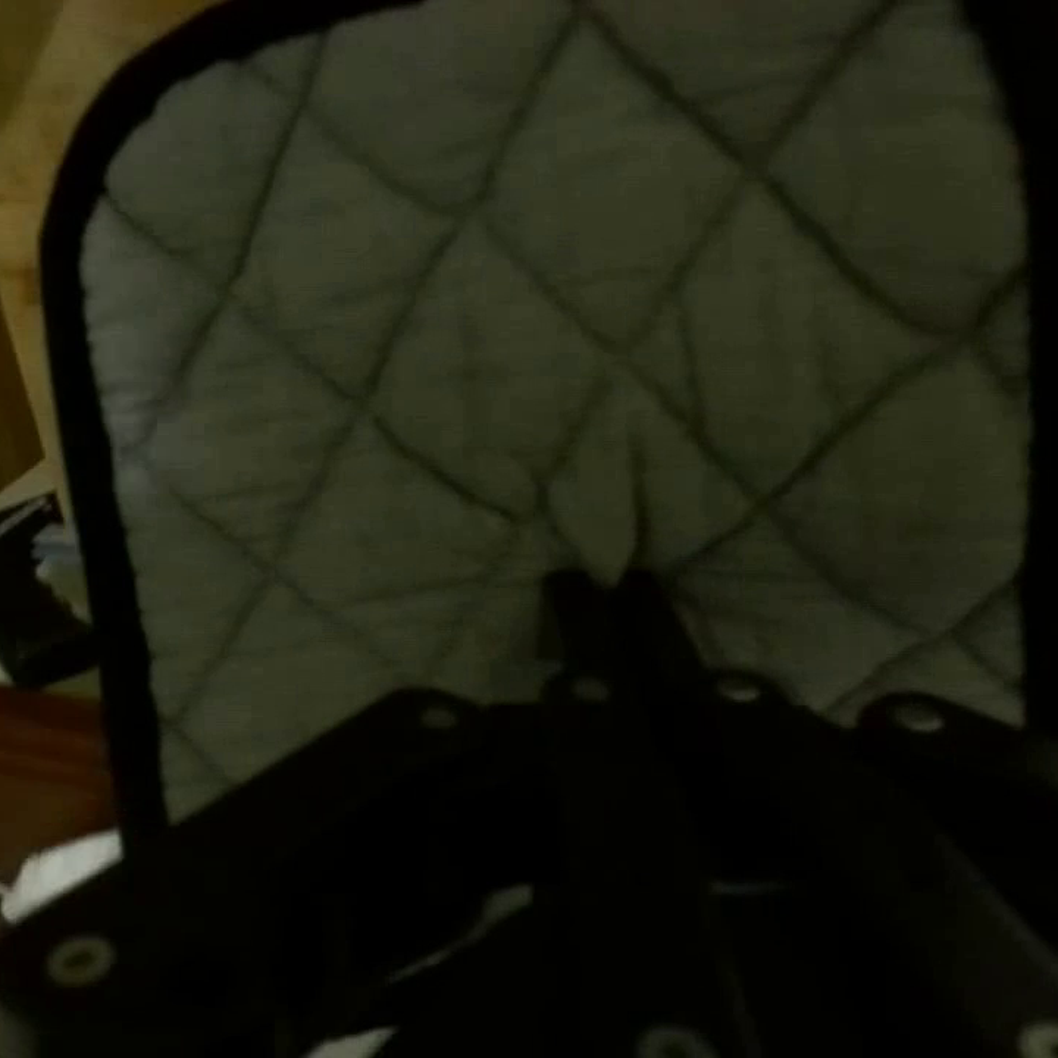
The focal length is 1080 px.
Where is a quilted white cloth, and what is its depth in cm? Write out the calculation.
Pixel: (551, 269)
Endpoints: (107, 429), (1027, 326)
Apparent span = √((1027 - 107)² + (429 - 326)²) = 926 px
True span ≈ 15.0 cm
Depth = focal length · true span / apparent span = 1080 · 15.0 / 926 = 17.5 cm
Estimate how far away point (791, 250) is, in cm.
15.7
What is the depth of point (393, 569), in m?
0.19
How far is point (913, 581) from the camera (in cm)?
16.4
